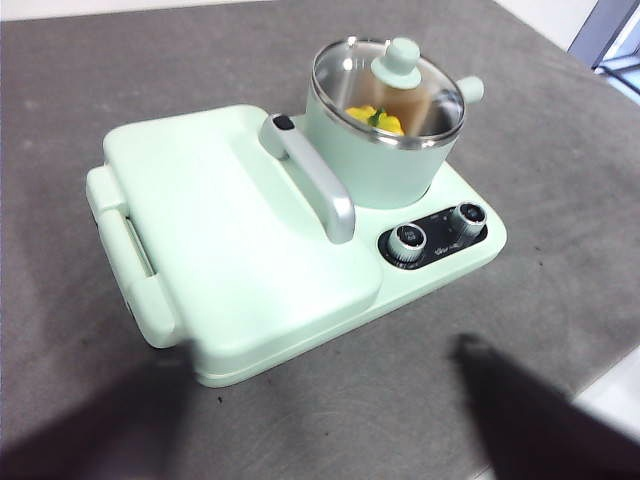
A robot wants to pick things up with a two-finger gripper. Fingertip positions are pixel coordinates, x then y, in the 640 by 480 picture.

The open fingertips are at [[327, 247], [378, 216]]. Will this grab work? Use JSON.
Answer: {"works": false, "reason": "slips"}

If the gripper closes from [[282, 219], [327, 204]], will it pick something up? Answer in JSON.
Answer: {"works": false, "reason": "finger_hits_object"}

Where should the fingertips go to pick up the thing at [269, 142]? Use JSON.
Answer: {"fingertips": [[277, 193], [335, 168]]}

